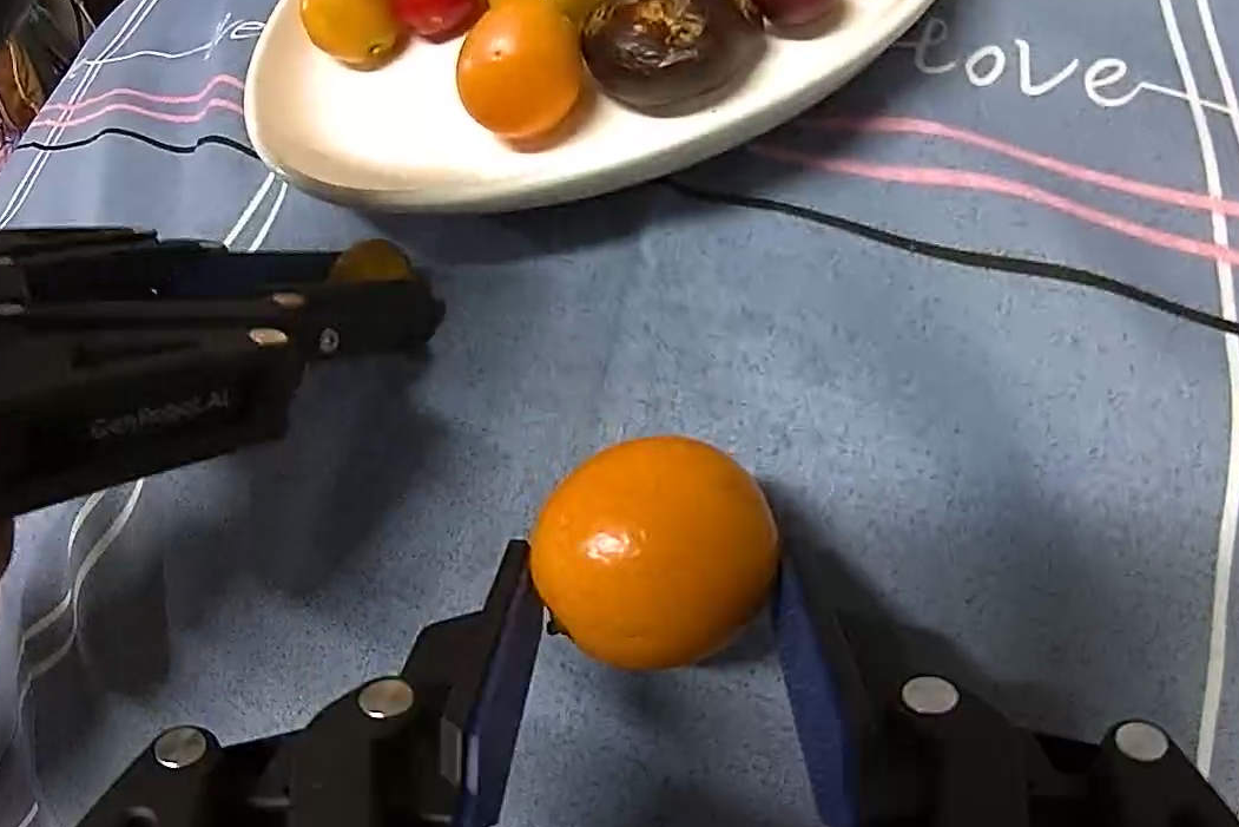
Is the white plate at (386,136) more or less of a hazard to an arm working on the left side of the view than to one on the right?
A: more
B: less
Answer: A
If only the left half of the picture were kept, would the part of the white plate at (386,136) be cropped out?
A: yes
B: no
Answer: B
